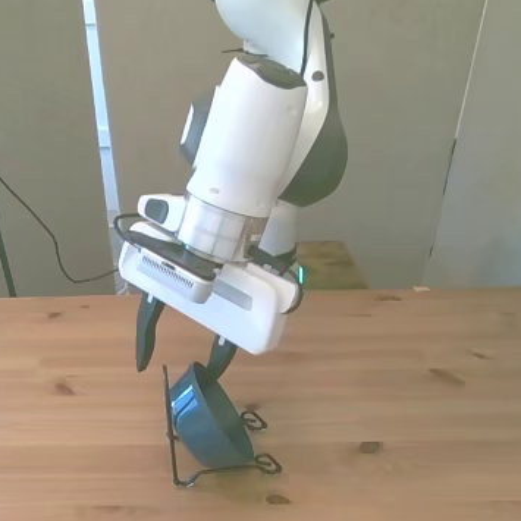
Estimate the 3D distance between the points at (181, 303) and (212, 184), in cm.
13.3
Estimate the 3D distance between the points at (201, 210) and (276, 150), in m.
0.086
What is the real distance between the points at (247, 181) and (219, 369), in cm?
20.1
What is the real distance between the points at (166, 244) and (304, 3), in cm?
33.2
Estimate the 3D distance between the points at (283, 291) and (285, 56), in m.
0.328
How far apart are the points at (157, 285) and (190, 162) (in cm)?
13.2
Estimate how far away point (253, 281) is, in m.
0.556
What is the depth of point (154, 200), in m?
0.590
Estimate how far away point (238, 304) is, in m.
0.571
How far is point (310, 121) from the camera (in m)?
0.605
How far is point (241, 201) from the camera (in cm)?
53.4
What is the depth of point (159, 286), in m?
0.623
